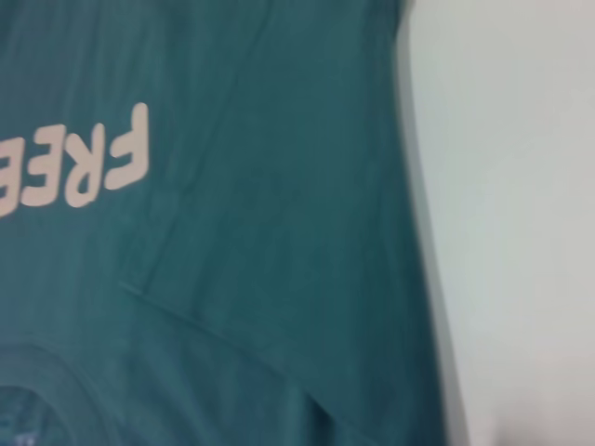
How far does the camera sit from pixel column 192, row 40? No need to be exact. Answer in a sentence. -> It's about 13 inches away.
What's nearer the camera in this picture, pixel column 114, row 131 or pixel column 374, row 337? Tell me briefly. -> Pixel column 374, row 337.
In this picture, how far from the camera is pixel column 299, row 91? No need to be exact. Tell me briefly. -> Approximately 11 inches.
How far is pixel column 360, row 268 to pixel column 267, row 311? No need to be exact. Answer in a sentence. -> It comes to 2 inches.
